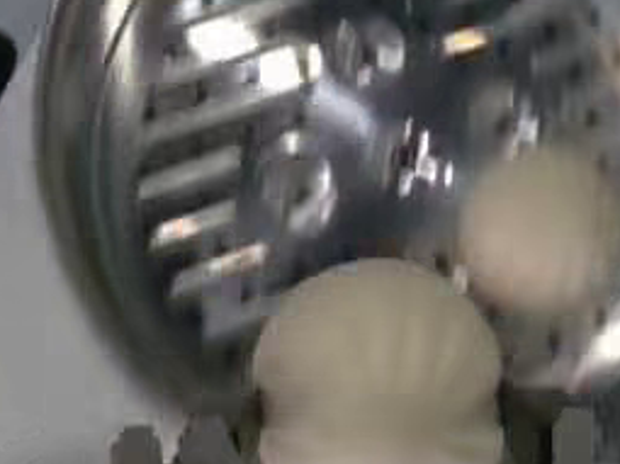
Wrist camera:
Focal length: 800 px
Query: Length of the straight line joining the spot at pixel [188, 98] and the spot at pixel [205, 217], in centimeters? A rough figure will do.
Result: About 6cm
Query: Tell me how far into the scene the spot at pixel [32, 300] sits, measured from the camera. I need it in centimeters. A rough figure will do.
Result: About 51cm
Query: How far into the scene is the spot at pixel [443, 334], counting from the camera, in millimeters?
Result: About 233mm
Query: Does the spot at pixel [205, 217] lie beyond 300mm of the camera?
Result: Yes
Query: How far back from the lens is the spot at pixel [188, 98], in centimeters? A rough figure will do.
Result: About 37cm
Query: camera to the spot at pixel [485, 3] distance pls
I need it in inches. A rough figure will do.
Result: About 15in
